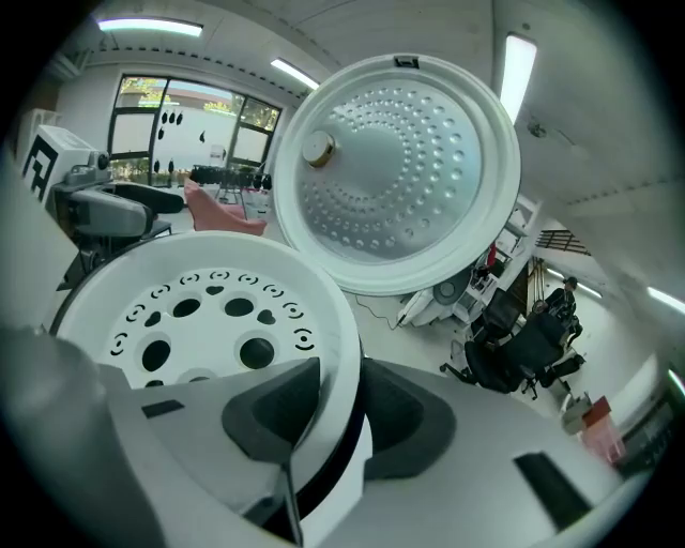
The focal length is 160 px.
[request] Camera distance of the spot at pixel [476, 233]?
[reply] Its depth is about 0.097 meters.
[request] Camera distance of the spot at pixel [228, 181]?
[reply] Its depth is about 2.002 meters.
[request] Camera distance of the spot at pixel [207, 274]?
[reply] Its depth is about 0.146 meters.
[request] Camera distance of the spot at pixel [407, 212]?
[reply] Its depth is about 0.131 meters.
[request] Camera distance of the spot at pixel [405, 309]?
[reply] Its depth is about 1.820 meters.
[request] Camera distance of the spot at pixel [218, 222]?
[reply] Its depth is about 1.063 meters.
